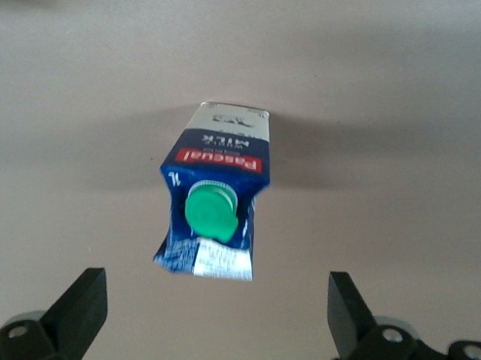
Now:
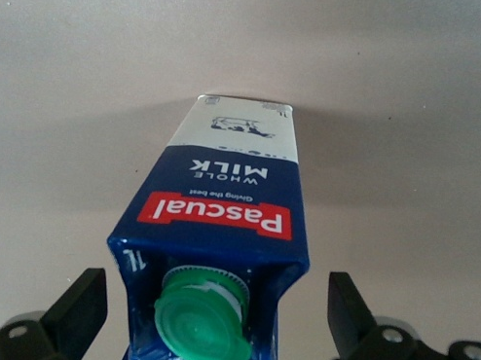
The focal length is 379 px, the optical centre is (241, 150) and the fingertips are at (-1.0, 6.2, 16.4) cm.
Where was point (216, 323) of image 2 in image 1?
[219, 209]
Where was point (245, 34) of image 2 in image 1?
[237, 61]
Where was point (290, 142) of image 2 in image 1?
[265, 130]
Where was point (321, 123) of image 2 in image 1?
[289, 125]
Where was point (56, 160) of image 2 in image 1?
[89, 149]
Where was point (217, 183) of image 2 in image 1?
[219, 146]
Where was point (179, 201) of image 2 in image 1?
[197, 153]
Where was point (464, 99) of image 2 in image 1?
[391, 111]
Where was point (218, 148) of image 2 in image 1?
[218, 131]
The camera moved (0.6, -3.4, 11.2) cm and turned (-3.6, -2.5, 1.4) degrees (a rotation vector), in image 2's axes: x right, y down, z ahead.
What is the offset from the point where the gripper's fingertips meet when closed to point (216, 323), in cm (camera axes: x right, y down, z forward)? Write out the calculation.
Same point in image 1: (219, 209)
Lens distortion: small
With the camera's turn undone = (219, 209) rotated by (3.6, 2.5, -1.4) degrees = (237, 185)
Parallax in y = 185 - 323 = -138 px
Pixels from centre = 185 - 150 = 35 px
Depth = (focal length * move down - pixels from centre * move ahead) / parallax = (379 * (-3.4) - 35 * 11.2) / (-138) = (-1288.6 - 392) / (-138) = -1680.6 / (-138) = 12.2 cm
Right of the camera = (x - centre x) * depth / focal length = (216 - 241) * 12.2 / 379 = -0.8 cm
Down from the camera = (y - centre y) * depth / focal length = (323 - 150) * 12.2 / 379 = 5.6 cm
From the fingertips = (right, down, depth) - fingertips = (-0.8, 5.6, 12.2) - (-1.0, 6.2, 16.4) = (0.2, -0.6, -4.2) cm
Between the fingers? maybe
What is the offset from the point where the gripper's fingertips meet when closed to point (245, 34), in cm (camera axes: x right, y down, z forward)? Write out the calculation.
Same point in image 1: (237, 61)
Lens distortion: small
With the camera's turn undone = (237, 61) rotated by (3.6, 2.5, -1.4) degrees = (251, 35)
Parallax in x = 251 - 245 = 6 px, too small to triangulate
Depth by eye ≈ 28.1 cm
Right of the camera = (x - centre x) * depth / focal length = (245 - 241) * 28.1 / 379 = 0.3 cm
Down from the camera = (y - centre y) * depth / focal length = (34 - 150) * 28.1 / 379 = -8.6 cm
From the fingertips = (right, down, depth) - fingertips = (0.3, -8.6, 28.1) - (-1.0, 6.2, 16.4) = (1.3, -14.8, 11.7) cm
Between the fingers? no
